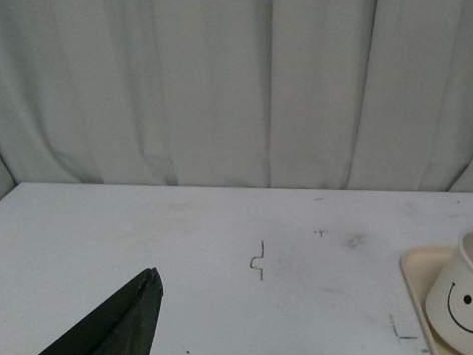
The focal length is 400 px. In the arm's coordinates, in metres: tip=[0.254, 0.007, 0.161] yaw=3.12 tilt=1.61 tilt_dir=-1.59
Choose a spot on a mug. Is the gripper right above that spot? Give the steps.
Mug: at (458, 295)
Spot straight below the gripper: below the image
Gap right in the image ≈ 0.159 m
Gap up in the image ≈ 0.192 m
Image right, in the arm's axes = (cos(yaw), sin(yaw)) = (cos(3.12), sin(3.12)) = (-1.000, 0.022)
Image up, in the arm's axes = (-sin(yaw), cos(yaw)) = (-0.022, -1.000)
Move = gap right × image right + gap up × image up = 0.159 × (-1.000, 0.022) + 0.192 × (-0.022, -1.000) = (-0.163, -0.189) m
New position = tip + move = (0.254, 0.007) + (-0.163, -0.189) = (0.091, -0.182) m
Distance to move = √((-0.163)² + (-0.189)²) = 0.250 m
Lined up (within 0.02 m)? 0.250 ≥ 0.02, so no
